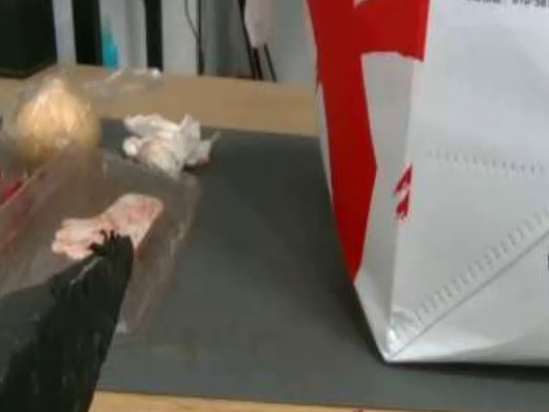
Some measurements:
**Question:** Estimate the camera's range to the tray seen at (1, 226).
**Answer:** 37.4 centimeters

**Question:** Depth to the surface at (134, 77), please.
**Answer:** 81.9 centimeters

**Question:** Distance between the surface at (454, 137) and the surface at (455, 179) please
**Answer:** 1.7 centimeters

**Question:** Please tell me the depth of the surface at (401, 267) as seen from the camera.
**Answer:** 27.8 centimeters

**Question:** At what distance from the camera does the surface at (165, 181) appear?
**Answer:** 47.8 centimeters

**Question:** Next, the distance between the surface at (134, 77) and the tray seen at (1, 226).
**Answer:** 47.5 centimeters

